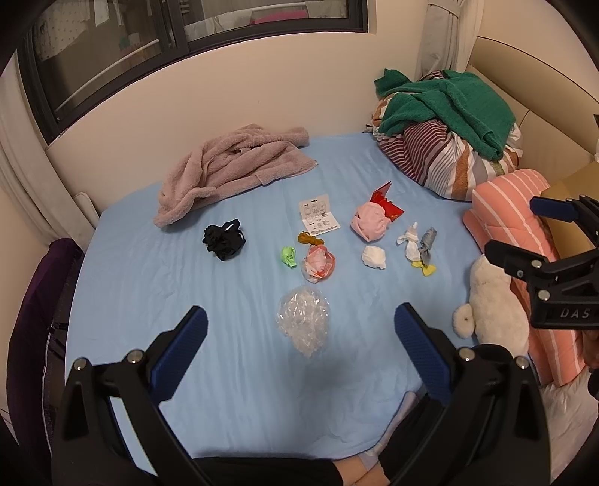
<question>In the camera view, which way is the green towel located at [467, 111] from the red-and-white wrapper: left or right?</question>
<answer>right</answer>
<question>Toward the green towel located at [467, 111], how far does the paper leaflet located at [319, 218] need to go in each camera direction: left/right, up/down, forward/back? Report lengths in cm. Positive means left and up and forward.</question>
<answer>-46.6, +34.2, -16.4</answer>
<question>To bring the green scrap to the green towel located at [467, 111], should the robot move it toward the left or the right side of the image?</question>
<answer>right</answer>
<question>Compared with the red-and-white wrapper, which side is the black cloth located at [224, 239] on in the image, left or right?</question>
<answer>left</answer>
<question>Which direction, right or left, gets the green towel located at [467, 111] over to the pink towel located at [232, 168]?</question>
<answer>left</answer>
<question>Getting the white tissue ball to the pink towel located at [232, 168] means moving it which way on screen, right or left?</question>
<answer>left</answer>
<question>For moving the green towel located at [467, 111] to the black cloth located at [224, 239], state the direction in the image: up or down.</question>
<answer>down</answer>
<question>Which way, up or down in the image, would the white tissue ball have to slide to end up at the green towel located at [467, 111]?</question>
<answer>up</answer>
